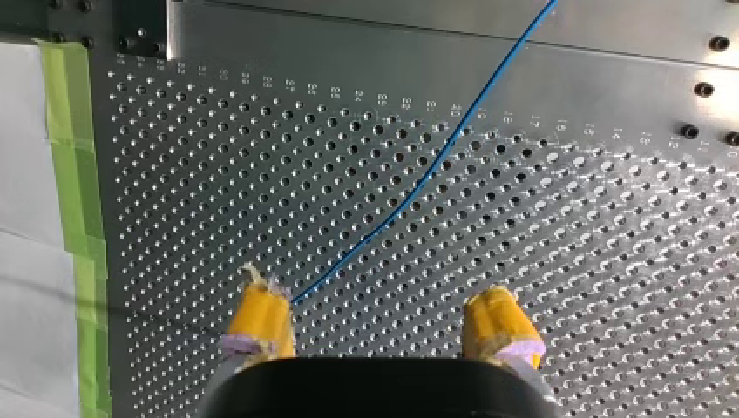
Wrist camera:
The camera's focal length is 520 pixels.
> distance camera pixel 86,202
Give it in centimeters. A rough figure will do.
about 53cm
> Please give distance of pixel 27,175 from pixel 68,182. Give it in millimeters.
about 51mm
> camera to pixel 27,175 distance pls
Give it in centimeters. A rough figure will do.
about 54cm
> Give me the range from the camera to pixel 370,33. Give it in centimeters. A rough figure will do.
about 41cm
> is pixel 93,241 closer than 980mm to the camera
yep
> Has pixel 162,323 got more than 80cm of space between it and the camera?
nope
